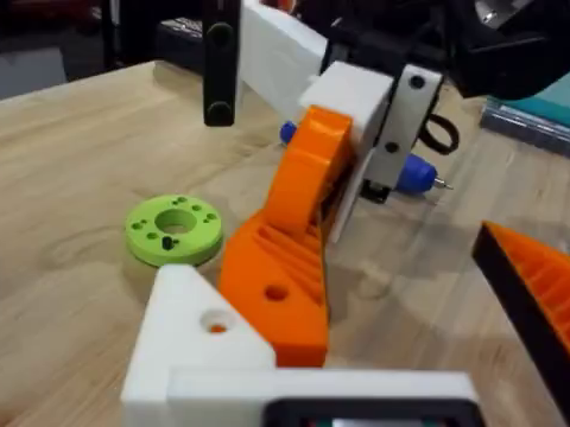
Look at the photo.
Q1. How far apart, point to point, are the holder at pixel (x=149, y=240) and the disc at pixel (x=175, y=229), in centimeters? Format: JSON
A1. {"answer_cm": 4.4}

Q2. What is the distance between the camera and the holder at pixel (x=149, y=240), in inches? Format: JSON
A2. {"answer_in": 14.8}

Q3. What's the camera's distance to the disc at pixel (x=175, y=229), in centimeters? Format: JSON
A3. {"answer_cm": 41.7}

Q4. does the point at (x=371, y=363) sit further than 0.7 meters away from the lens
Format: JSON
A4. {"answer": false}

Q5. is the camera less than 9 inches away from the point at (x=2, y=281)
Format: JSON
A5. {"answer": false}

